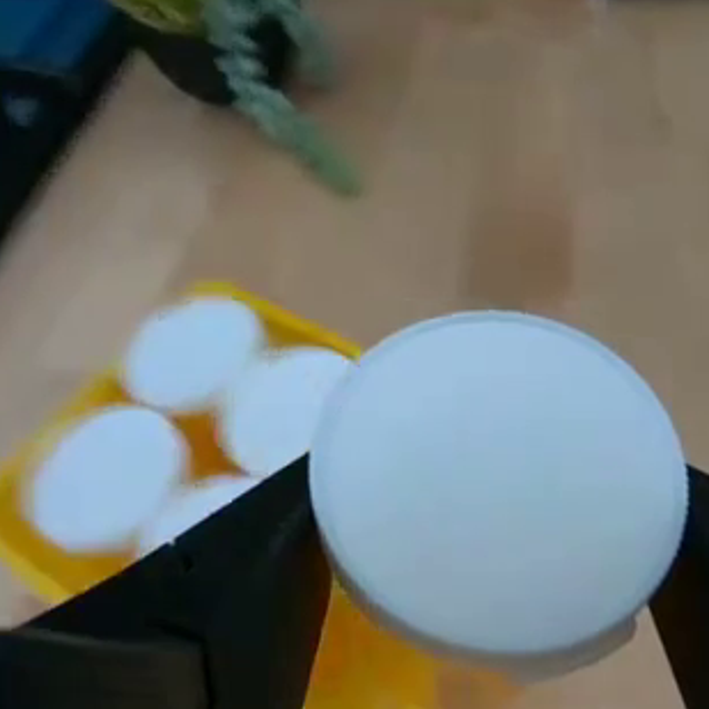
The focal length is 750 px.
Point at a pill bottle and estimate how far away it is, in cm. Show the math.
Position in the image: (496, 496)
Edges: (326, 401), (667, 571)
Size in the image = √((667 − 326)² + (571 − 401)²) = 381 px
True size ≈ 4.3 cm
Depth = focal length × true size / size in the image = 750 × 4.3 / 381 = 8.5 cm
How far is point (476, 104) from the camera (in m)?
0.405
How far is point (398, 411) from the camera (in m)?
0.089
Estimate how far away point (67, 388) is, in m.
0.315
